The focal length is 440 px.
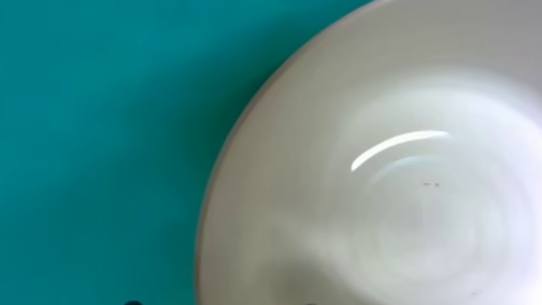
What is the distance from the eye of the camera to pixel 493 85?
4.95 inches

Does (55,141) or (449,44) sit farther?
(55,141)

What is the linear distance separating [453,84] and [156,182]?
9.3 cm

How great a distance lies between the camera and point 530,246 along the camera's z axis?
0.14m

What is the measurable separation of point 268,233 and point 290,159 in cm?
2.2

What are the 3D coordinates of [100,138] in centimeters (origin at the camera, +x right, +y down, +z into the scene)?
(-5.8, -0.5, 14.4)

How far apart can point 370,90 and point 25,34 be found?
115 millimetres

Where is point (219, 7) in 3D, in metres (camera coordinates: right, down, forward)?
(-0.017, -0.046, 0.142)

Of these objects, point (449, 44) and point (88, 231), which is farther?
point (88, 231)

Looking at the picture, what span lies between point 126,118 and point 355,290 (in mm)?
91

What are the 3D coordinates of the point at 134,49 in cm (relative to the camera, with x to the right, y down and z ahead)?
(-4.5, -3.4, 14.3)

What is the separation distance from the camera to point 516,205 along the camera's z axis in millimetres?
136

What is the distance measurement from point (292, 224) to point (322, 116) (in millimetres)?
32

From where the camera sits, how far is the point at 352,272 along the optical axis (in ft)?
0.44

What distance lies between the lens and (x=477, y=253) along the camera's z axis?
137 millimetres

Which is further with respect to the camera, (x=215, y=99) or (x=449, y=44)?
(x=215, y=99)

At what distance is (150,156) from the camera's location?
0.14 meters

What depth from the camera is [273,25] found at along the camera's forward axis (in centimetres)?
14.1

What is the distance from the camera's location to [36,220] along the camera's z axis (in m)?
0.15

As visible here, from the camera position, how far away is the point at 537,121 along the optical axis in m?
0.13

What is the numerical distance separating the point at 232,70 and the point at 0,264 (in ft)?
0.35
